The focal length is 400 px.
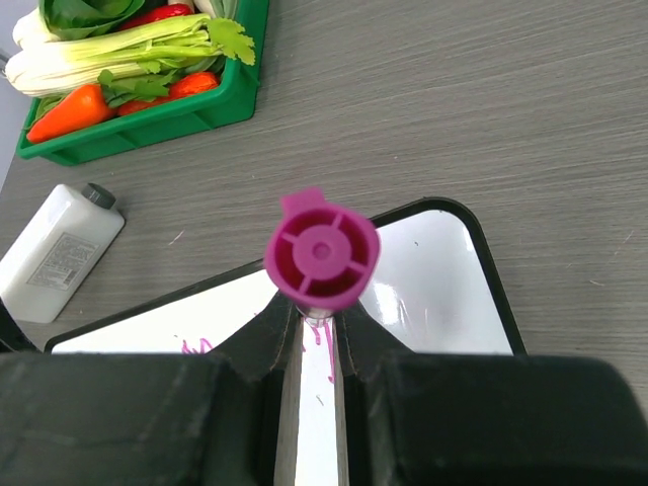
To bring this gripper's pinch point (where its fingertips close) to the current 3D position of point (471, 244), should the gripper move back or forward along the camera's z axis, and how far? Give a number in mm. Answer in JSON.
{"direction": "forward", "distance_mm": 26}

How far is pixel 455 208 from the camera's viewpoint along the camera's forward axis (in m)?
0.175

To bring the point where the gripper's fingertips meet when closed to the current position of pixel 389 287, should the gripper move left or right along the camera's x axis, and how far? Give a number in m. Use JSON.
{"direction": "right", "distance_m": 0.033}

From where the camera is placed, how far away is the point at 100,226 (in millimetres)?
461

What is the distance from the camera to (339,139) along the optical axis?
0.387m

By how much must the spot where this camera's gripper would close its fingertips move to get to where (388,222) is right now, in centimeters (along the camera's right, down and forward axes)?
(3.2, -2.7, 3.3)

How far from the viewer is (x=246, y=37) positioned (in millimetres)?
405

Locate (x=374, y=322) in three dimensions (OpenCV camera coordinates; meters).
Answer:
(0.012, 0.020, 0.102)

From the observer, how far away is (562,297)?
267mm

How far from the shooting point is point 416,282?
0.606 feet

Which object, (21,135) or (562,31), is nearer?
(562,31)

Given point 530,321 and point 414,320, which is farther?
point 530,321

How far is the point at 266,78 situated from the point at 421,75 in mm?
184

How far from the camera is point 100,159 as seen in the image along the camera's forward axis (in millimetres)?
551

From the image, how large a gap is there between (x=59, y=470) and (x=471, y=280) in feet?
0.566

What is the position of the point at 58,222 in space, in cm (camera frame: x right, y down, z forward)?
(-29.2, -2.2, 42.8)

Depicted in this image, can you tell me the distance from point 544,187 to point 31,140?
23.91 inches

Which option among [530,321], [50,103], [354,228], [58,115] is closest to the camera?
[354,228]

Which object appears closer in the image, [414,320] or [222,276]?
[414,320]

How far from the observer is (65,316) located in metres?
0.482

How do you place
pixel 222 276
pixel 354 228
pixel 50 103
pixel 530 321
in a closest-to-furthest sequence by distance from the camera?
pixel 354 228 → pixel 222 276 → pixel 530 321 → pixel 50 103

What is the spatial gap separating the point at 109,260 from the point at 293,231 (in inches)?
19.36

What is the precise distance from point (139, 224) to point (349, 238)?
47.4 centimetres

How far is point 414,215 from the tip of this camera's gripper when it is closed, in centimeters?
6.0

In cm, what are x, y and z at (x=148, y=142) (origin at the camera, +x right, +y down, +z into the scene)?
(-22.4, -12.7, 49.8)

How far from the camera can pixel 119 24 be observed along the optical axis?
45.3 cm

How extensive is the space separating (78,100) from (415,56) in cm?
37.7
